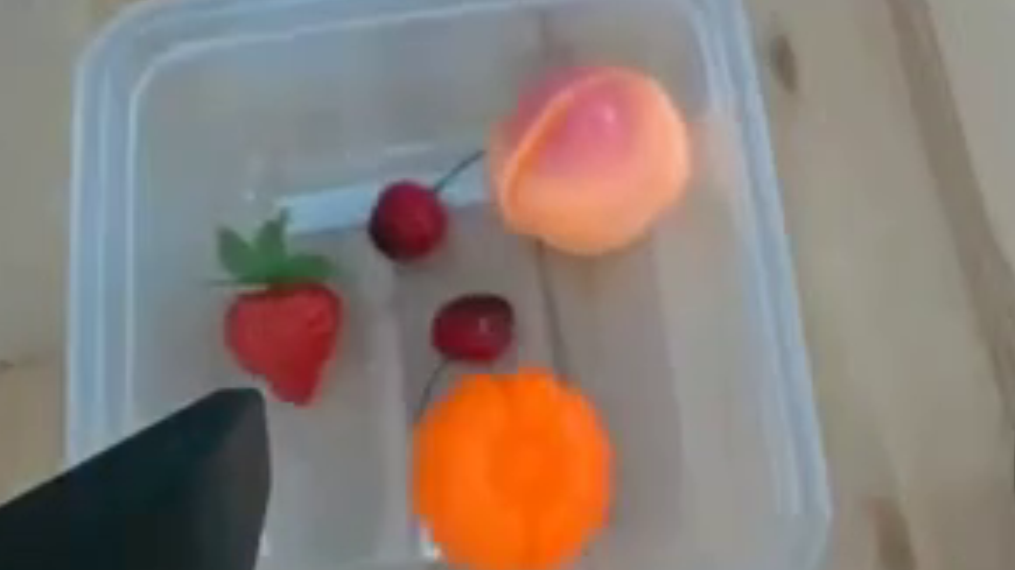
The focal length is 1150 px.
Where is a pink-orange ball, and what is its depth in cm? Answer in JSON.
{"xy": [596, 159], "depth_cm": 29.6}
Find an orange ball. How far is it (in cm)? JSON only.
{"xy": [509, 473], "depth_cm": 27.9}
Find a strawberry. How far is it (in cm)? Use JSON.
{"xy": [281, 319], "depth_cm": 31.1}
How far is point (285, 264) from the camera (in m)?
0.336
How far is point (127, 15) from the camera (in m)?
0.287
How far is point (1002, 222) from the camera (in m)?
0.332
